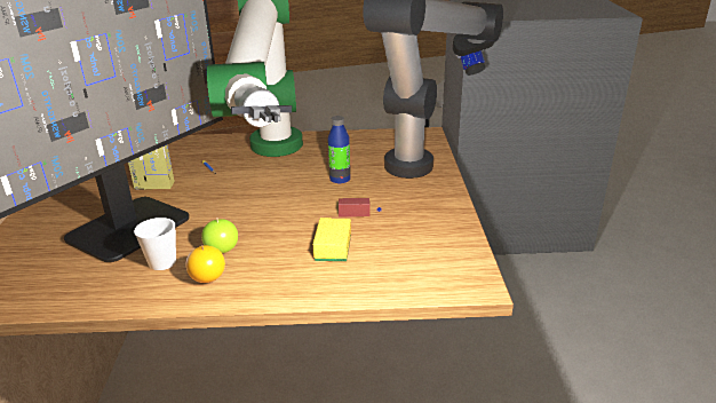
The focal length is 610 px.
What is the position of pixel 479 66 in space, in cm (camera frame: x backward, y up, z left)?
(-186.1, 40.9, -37.1)

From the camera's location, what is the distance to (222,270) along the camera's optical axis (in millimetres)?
1133

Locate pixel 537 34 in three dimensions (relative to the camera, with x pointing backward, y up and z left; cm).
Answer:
(-202.1, 54.9, -59.2)

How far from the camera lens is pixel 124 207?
130.0 cm

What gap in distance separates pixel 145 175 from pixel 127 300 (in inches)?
17.30

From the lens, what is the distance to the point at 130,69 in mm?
1216

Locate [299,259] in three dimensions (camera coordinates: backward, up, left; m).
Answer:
(-1.205, -0.114, 0.117)

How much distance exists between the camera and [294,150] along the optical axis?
64.42 inches

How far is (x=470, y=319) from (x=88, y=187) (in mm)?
1296

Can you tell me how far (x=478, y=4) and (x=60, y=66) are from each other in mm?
1032

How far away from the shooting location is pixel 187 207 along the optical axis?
1.394 metres

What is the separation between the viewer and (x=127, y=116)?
123.8 cm

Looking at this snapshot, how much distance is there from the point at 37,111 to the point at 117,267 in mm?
322

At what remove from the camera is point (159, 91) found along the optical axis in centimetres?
128.7

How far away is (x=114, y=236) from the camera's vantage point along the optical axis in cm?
127.4

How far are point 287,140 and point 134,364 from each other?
0.926 m

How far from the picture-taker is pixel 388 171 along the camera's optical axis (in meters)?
1.520
